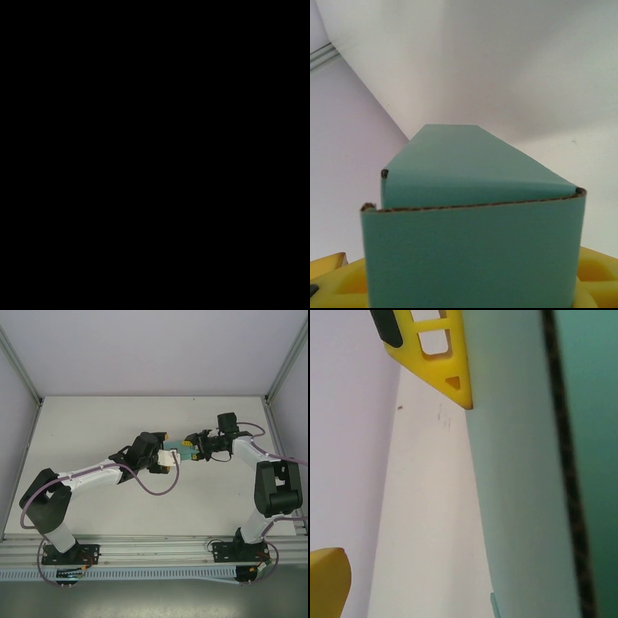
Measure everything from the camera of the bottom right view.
fingertips → the box near <604, 456> = 5.2 cm
